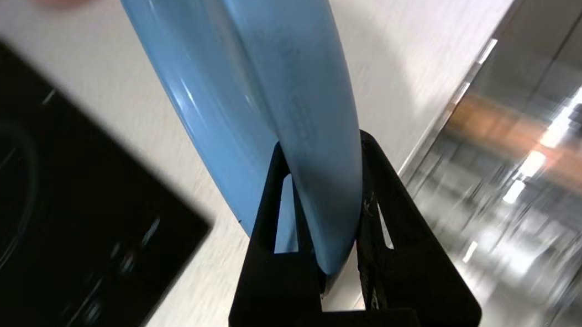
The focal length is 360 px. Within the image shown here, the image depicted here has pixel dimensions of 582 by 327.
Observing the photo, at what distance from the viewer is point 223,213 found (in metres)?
0.29

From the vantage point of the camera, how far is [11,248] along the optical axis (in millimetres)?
338

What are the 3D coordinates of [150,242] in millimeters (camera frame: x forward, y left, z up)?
(299, 115, -65)

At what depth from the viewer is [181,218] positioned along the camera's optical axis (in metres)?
0.30

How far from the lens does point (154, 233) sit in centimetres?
30.1

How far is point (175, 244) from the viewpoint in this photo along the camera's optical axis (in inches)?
11.49

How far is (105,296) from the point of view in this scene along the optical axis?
0.966 ft

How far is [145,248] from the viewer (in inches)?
11.75

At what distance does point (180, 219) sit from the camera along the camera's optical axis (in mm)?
299

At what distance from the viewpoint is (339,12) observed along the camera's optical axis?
0.970 feet

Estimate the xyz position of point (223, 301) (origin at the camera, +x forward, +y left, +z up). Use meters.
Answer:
(0.276, 0.051, -0.105)
